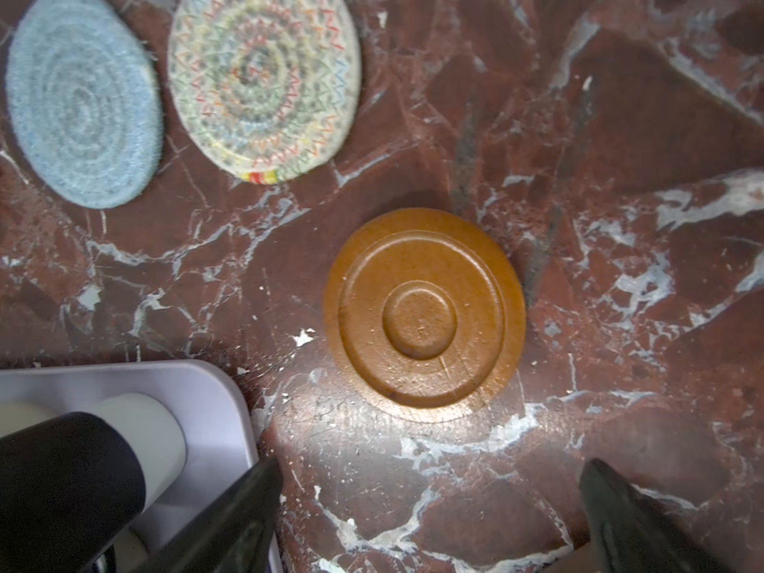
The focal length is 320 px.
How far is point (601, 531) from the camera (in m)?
0.083
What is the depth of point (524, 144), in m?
0.157
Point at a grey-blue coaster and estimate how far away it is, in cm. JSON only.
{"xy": [80, 74], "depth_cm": 18.5}
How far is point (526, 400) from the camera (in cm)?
18.1
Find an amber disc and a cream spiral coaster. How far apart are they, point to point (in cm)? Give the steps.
Amber disc: at (424, 299), depth ≈ 17.6 cm
Cream spiral coaster: at (264, 62), depth ≈ 16.6 cm
Difference in the image plane ≈ 14.0 cm
Depth difference = 17.6 − 16.6 = 1.0 cm
Straight-line distance = √(difference in the image plane² + depth difference²) = √(14.0² + 1.0²) = 14.0 cm
